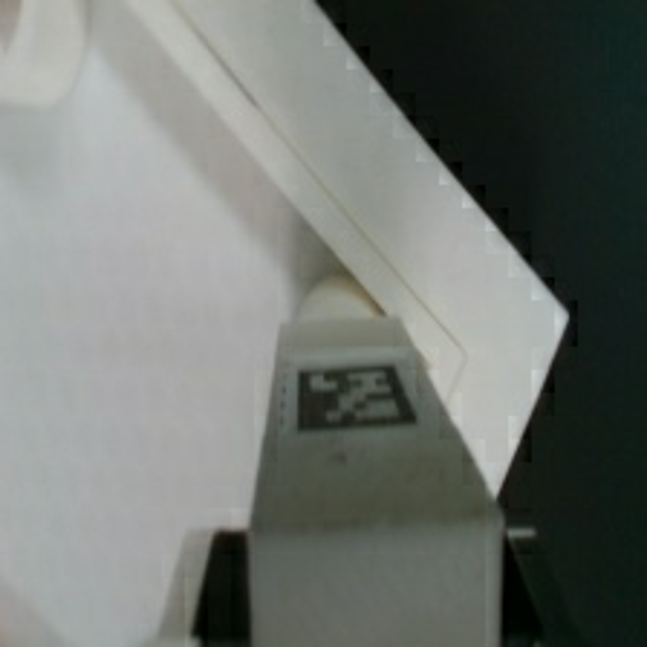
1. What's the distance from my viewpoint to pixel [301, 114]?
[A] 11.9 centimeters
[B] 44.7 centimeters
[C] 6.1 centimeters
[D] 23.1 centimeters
[A] 11.9 centimeters
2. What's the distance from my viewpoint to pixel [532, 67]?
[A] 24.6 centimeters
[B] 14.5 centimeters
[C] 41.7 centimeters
[B] 14.5 centimeters
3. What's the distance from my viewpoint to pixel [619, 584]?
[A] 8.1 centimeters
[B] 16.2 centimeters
[B] 16.2 centimeters
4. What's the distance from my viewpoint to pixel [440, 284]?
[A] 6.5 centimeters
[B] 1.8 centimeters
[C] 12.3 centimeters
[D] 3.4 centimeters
[C] 12.3 centimeters
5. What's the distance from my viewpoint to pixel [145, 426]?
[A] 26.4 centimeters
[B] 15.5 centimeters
[B] 15.5 centimeters
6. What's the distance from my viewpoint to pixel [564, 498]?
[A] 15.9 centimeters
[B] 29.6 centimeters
[A] 15.9 centimeters
